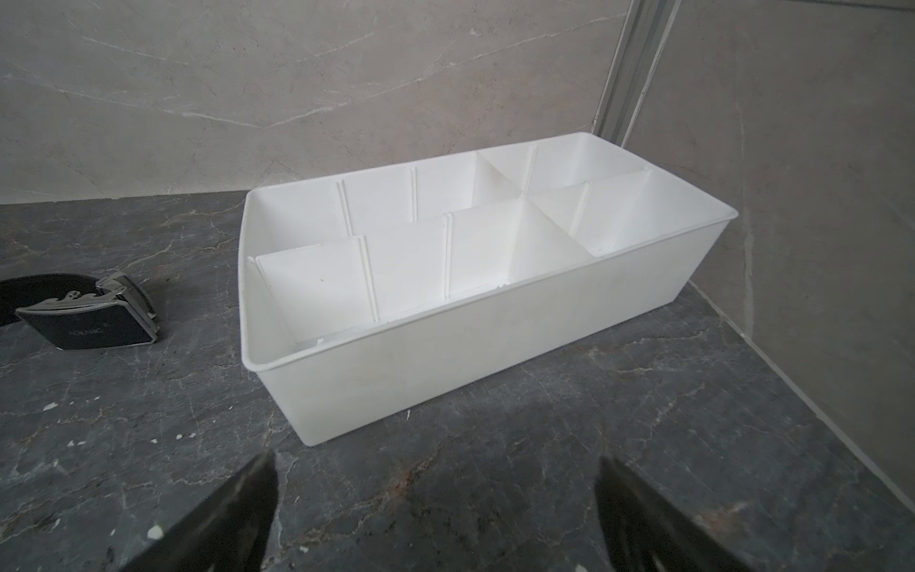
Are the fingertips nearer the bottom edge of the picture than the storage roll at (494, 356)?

yes

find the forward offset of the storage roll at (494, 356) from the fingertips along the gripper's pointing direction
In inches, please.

approximately 4.1 in

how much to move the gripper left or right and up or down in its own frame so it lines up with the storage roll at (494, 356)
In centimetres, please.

right by 3.0 cm, down by 4.3 cm

